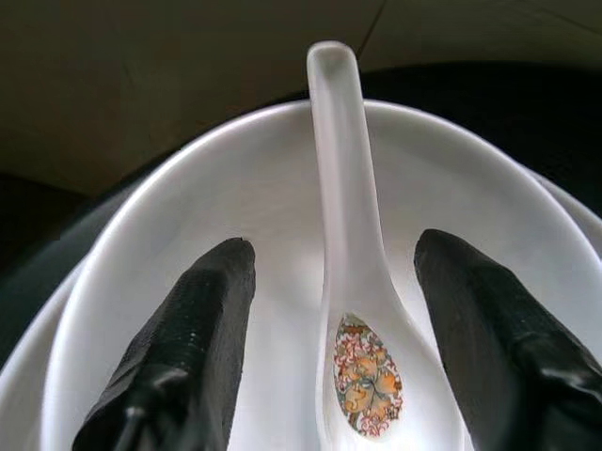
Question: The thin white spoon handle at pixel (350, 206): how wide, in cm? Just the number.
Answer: 1.8

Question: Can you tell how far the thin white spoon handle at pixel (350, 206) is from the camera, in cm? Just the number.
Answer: 12.7

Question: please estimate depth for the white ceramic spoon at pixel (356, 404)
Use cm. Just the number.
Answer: 13.2

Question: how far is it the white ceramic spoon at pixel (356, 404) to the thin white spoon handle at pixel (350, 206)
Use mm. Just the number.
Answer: 69

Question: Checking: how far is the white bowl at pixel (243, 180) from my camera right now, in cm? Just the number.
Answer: 12.9

